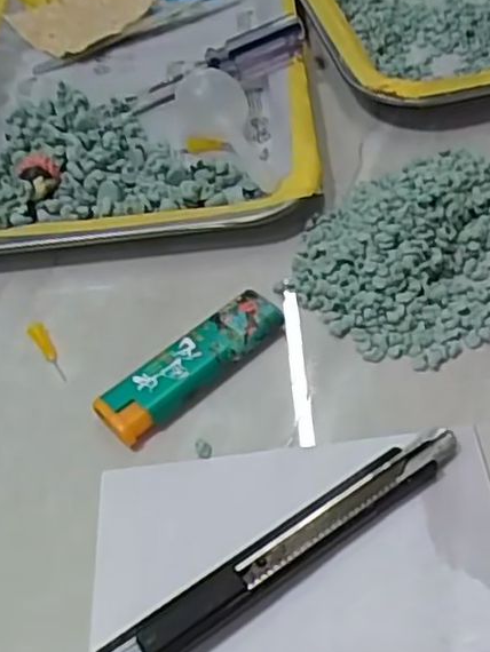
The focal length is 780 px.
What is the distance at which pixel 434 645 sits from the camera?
23.3 centimetres

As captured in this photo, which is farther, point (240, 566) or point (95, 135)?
point (95, 135)

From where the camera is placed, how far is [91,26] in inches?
19.67

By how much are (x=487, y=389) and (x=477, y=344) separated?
21 mm

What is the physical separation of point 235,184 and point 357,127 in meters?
0.077

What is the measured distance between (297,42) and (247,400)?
217 mm

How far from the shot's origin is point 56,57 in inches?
19.13

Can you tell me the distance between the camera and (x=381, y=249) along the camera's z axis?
316mm

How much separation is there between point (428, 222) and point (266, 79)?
6.00 inches

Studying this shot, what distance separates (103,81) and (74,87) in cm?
1.8

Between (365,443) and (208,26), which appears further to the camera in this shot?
(208,26)

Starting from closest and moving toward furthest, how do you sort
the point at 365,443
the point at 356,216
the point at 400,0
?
the point at 365,443 → the point at 356,216 → the point at 400,0

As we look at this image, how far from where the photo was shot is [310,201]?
1.157 feet

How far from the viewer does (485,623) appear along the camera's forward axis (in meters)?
0.232

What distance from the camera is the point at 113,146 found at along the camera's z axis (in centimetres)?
40.8

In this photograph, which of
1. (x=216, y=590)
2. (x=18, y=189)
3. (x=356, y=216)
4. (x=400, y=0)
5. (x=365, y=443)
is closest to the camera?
(x=216, y=590)

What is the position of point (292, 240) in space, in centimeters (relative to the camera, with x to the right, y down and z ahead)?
(2.1, -3.8, 35.3)

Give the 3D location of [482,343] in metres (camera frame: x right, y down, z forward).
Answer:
(0.092, 0.007, 0.303)

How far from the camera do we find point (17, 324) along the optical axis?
344 mm

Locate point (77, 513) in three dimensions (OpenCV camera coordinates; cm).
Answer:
(-5.9, 6.6, 27.8)

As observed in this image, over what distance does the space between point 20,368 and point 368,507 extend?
0.511 feet

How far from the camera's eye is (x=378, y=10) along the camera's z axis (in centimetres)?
46.7

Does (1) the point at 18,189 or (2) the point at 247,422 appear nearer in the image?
(2) the point at 247,422
